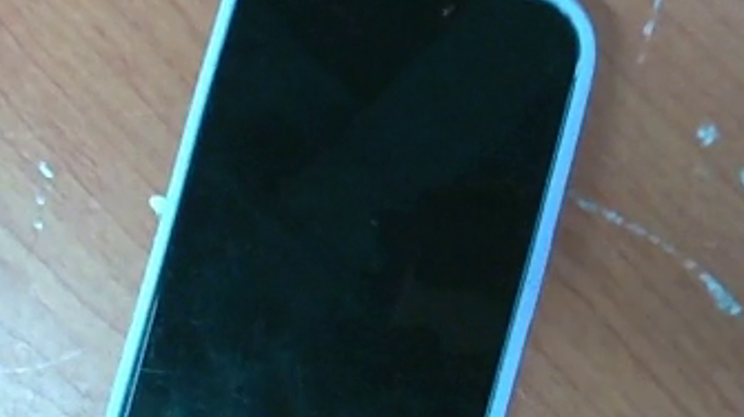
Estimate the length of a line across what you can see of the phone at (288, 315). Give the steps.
Real span ~ 7.5 cm
Edges: (144, 277), (513, 375)
Span in the image = sqrt((513 - 144)**2 + (375 - 277)**2) = 382 px
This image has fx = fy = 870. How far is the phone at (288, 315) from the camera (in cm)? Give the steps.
Depth = focal length * real span / span in the image = 870 * 7.5 / 382 = 17.1 cm
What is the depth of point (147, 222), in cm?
18.8
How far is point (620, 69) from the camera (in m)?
0.18
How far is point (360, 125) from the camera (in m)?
0.17
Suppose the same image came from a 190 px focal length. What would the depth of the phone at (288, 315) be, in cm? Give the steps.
Depth = focal length * real span / span in the image = 190 * 7.5 / 382 = 3.7 cm
